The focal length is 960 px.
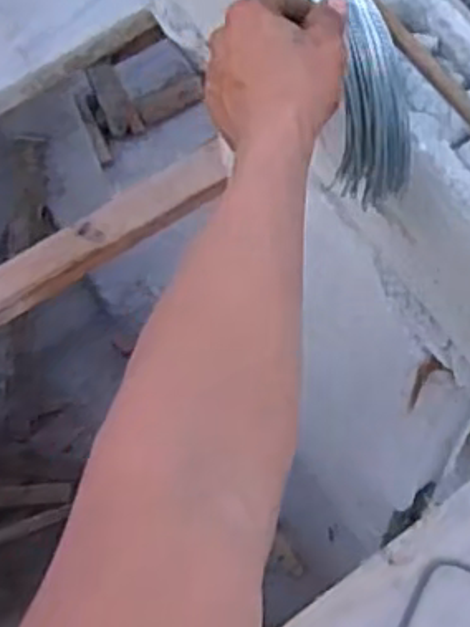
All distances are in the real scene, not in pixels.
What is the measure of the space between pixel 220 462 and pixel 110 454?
40mm

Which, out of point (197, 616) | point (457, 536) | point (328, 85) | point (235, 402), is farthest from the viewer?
point (457, 536)

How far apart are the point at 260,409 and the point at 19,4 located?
1590 millimetres

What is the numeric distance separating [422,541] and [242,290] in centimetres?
106.1

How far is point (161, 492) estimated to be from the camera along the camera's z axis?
1.014 feet

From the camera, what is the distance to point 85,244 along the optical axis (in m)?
1.556

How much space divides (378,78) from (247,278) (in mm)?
260

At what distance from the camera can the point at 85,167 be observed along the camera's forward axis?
2.717m

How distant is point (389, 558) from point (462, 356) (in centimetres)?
64.7

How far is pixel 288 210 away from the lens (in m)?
0.441

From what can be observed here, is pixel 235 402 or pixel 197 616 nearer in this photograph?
pixel 197 616

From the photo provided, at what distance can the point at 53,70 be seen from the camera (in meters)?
1.767

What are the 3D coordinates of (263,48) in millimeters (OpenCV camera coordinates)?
(16, -138, 502)

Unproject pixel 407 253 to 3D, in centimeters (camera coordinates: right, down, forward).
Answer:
(14.2, -4.9, 77.7)

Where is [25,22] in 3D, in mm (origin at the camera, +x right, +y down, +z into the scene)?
(-376, -527, 1793)

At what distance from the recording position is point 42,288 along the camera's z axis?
1.553 metres

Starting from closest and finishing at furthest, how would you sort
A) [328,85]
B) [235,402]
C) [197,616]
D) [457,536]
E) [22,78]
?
[197,616] < [235,402] < [328,85] < [457,536] < [22,78]

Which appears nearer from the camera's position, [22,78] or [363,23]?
[363,23]

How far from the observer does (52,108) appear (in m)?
2.538

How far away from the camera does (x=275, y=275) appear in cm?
41.1

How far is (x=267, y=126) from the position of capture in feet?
1.569

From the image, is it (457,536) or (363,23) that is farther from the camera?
(457,536)

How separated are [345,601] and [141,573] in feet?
3.746
